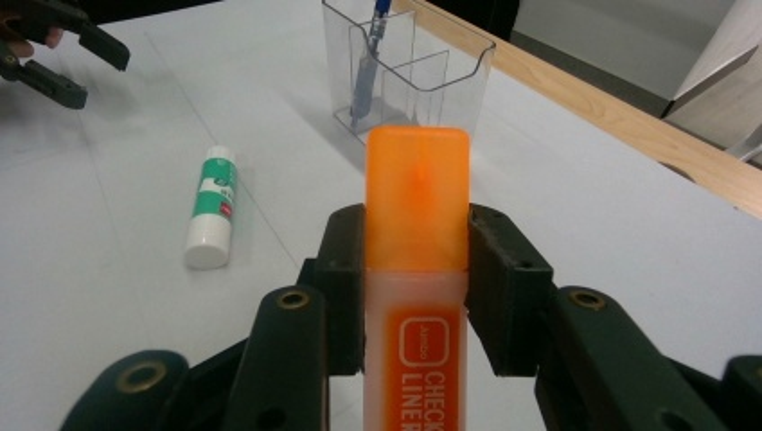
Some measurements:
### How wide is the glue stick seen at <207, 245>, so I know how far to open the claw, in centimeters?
2.3 cm

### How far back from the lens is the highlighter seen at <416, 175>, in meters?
0.096 m

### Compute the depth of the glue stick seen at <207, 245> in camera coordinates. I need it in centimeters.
23.3 cm

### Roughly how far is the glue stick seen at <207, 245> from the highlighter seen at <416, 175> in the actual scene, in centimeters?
17.9 cm

